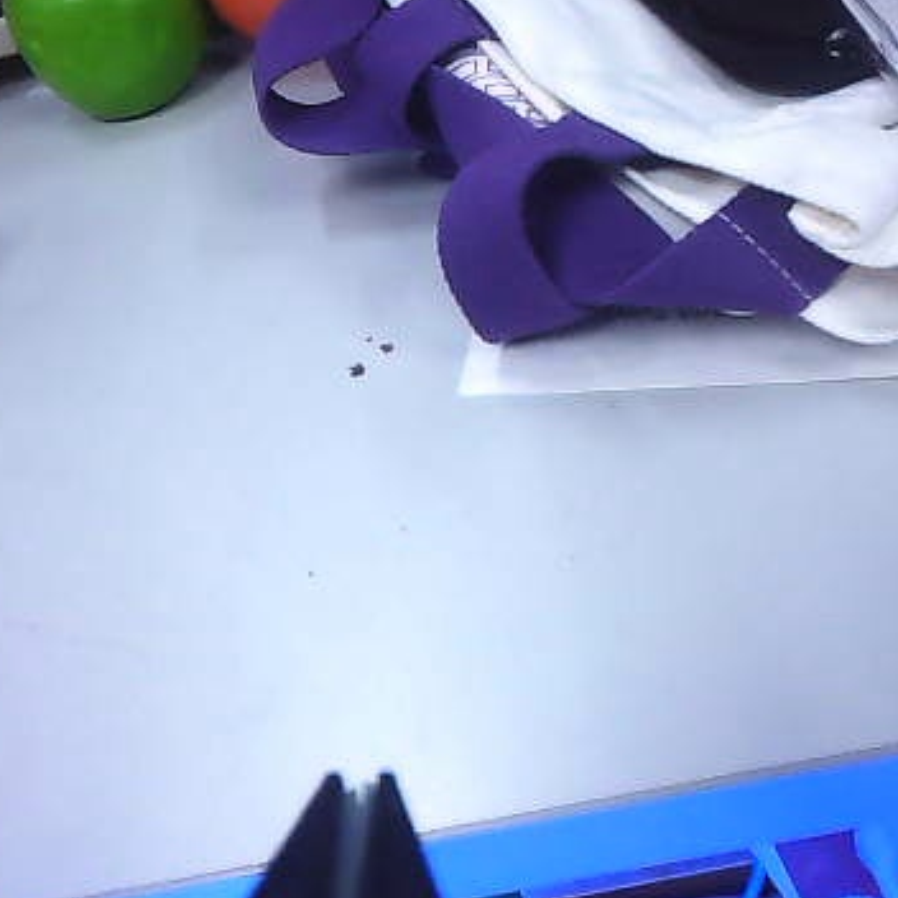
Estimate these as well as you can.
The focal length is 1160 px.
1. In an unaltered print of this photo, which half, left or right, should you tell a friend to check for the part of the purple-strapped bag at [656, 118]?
Right
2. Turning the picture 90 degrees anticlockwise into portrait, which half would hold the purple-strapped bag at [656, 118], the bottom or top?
Top
